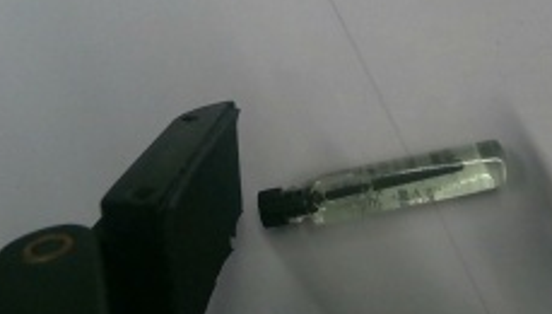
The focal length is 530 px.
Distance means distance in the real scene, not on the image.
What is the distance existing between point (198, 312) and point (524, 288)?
6.8cm

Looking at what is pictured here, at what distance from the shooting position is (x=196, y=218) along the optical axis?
0.251 feet

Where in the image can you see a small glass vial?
(394, 179)

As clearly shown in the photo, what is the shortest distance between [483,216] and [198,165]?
0.07 m

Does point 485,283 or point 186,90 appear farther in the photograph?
point 186,90

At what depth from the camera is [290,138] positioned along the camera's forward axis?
12.2 cm

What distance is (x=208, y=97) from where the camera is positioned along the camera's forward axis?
0.13m

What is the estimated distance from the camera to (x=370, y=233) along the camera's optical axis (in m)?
0.11

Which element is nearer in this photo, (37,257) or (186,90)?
(37,257)

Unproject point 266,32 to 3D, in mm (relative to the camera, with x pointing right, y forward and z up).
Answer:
(-2, 129, 31)

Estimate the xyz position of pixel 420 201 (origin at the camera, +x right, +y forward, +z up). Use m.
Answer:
(0.031, 0.109, -0.009)

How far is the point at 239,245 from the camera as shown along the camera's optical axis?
0.12m

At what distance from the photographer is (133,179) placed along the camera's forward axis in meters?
0.07

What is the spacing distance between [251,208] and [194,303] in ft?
0.15

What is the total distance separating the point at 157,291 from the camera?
0.07m

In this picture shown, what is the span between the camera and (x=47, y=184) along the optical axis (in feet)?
0.43

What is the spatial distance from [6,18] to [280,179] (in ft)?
0.28
